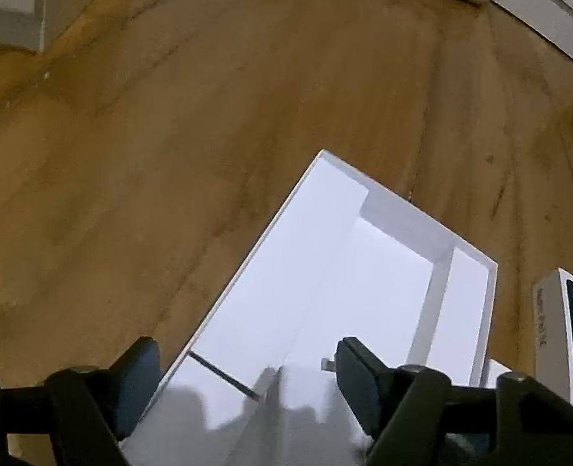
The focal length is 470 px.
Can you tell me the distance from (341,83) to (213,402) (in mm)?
378

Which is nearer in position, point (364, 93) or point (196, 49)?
point (196, 49)

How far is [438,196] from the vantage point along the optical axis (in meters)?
0.434

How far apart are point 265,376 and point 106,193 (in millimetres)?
165

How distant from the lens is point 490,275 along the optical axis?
343 mm

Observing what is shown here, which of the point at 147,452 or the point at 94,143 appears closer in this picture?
the point at 147,452

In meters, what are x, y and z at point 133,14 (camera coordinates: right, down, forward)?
(-0.158, -0.235, 0.442)

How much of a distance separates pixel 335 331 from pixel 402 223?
0.363 feet

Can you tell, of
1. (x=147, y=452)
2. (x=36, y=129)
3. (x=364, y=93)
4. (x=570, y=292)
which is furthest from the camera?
(x=364, y=93)

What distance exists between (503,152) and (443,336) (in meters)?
0.349

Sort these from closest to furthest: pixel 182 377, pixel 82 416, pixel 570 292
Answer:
1. pixel 82 416
2. pixel 182 377
3. pixel 570 292

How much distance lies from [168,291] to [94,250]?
5.3cm

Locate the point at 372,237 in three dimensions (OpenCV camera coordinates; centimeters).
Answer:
(6.7, 0.3, 36.3)

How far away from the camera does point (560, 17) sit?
99.5cm

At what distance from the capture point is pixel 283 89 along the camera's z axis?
0.445 metres

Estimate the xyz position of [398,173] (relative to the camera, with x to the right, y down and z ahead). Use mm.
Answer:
(106, -56, 431)

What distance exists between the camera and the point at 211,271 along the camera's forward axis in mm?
297

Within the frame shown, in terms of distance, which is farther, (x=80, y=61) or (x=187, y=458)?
(x=80, y=61)

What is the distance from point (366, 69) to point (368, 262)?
0.285m

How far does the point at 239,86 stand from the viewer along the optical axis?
0.423 metres

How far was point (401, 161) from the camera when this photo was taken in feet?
1.462

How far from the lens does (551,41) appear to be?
105.6 cm

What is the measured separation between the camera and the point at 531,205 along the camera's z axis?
19.70 inches
